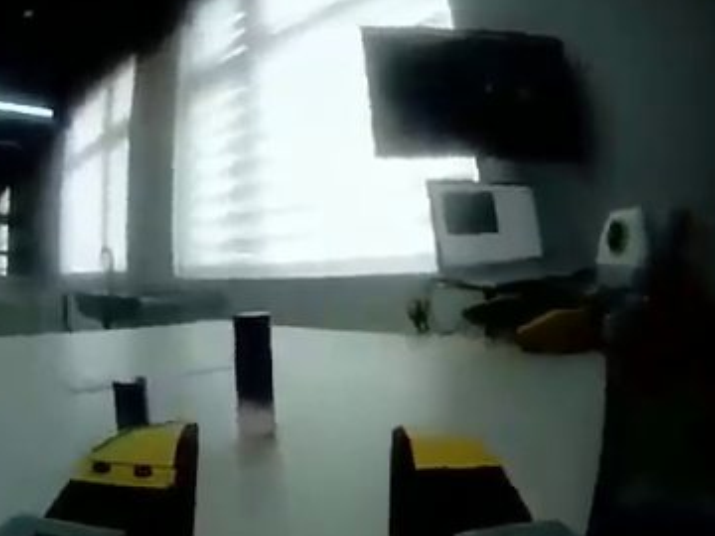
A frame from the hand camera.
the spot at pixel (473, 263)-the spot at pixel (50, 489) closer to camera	spot at pixel (50, 489)
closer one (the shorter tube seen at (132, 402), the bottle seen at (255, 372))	shorter tube
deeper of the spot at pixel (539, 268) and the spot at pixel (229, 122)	spot at pixel (229, 122)
